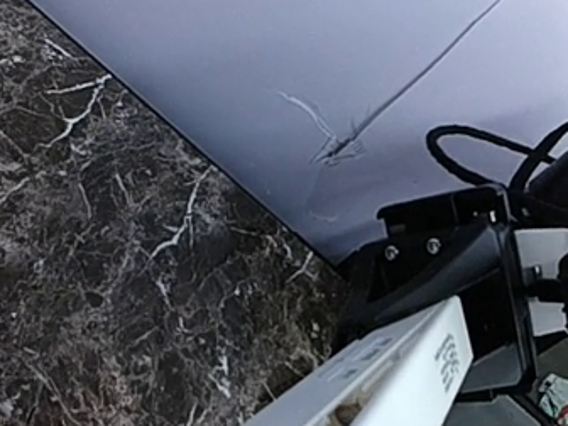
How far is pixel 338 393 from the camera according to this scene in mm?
139

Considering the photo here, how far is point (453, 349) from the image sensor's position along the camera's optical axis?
0.646 feet

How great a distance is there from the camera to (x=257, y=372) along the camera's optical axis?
1.795 feet

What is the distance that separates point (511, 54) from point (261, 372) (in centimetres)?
46.4

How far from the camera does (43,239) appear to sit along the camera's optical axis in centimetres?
47.6

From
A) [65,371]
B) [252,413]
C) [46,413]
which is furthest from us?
[252,413]

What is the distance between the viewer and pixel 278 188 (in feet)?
2.640

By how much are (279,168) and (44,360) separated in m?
0.456

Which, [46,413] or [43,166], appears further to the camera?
[43,166]

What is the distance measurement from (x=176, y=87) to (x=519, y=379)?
64.0cm

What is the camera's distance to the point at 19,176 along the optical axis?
19.65 inches

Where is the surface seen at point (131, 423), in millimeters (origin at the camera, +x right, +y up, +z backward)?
(-121, -161, -420)

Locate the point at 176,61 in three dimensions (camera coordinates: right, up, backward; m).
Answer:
(-0.144, 0.202, -0.750)

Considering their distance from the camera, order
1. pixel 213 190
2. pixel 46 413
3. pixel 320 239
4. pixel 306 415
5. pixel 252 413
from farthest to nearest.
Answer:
1. pixel 320 239
2. pixel 213 190
3. pixel 252 413
4. pixel 46 413
5. pixel 306 415

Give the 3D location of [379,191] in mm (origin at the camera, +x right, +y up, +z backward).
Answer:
(128, 29, -773)

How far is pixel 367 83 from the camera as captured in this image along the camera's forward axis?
0.707 metres

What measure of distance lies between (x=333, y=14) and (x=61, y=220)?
1.303 ft

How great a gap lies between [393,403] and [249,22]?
2.099 feet

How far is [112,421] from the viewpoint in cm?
41.1

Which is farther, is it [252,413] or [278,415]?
[252,413]

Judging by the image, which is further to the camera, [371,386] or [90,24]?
[90,24]

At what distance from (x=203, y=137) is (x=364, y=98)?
22.8 cm

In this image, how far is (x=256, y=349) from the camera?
56.6 cm
